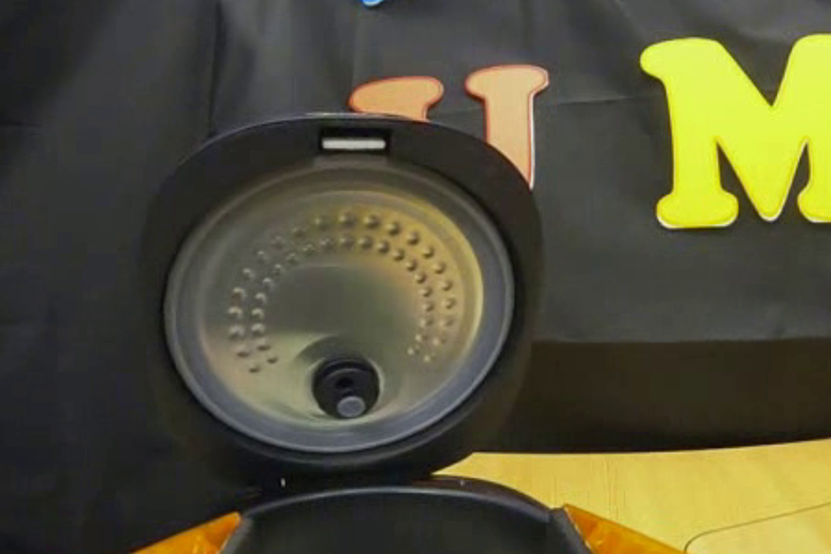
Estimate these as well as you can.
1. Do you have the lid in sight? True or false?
True
